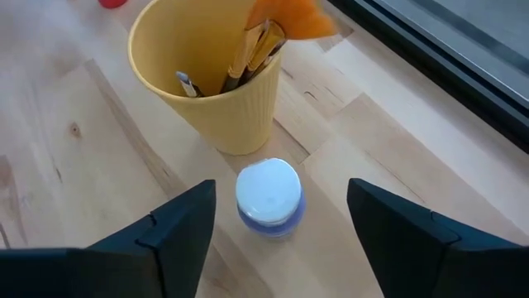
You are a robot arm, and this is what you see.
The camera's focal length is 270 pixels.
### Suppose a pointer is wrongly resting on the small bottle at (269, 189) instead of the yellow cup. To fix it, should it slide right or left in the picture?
Left.

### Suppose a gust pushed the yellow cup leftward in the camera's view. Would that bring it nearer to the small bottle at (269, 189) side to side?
No.

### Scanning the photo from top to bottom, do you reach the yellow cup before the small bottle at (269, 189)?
Yes.

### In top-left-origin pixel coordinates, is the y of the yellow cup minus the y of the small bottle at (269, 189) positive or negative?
Negative.

